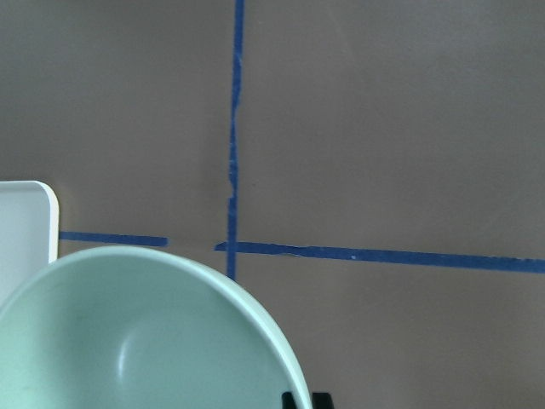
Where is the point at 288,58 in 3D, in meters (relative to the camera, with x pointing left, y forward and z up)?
(-0.014, 0.348, 0.128)

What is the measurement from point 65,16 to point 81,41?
1.66 inches

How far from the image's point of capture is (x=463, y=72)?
29.6 centimetres

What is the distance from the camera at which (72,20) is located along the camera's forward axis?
445mm

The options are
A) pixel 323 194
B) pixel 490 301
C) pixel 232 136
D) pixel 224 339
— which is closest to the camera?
pixel 224 339

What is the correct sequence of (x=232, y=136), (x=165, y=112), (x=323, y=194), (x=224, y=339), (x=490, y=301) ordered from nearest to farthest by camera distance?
(x=224, y=339)
(x=490, y=301)
(x=323, y=194)
(x=232, y=136)
(x=165, y=112)

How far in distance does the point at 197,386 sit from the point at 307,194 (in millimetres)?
192

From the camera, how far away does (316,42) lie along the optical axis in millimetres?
339

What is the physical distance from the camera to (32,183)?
1.468ft

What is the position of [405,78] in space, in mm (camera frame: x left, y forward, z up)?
(-105, 311, 98)

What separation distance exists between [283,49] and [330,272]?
0.199 m

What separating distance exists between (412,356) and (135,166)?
311mm

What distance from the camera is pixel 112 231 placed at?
41.2 cm

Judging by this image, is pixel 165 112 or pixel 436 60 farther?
pixel 165 112

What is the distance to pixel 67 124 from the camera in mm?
442

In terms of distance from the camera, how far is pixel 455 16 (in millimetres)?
299

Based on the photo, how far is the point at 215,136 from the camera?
14.64 inches

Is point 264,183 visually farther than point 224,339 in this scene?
Yes

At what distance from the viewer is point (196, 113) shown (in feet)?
1.248

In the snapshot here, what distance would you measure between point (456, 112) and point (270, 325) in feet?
0.735

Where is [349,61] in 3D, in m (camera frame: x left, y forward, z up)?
(-0.064, 0.328, 0.118)

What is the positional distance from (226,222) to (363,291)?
0.448 feet

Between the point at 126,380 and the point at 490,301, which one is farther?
the point at 490,301
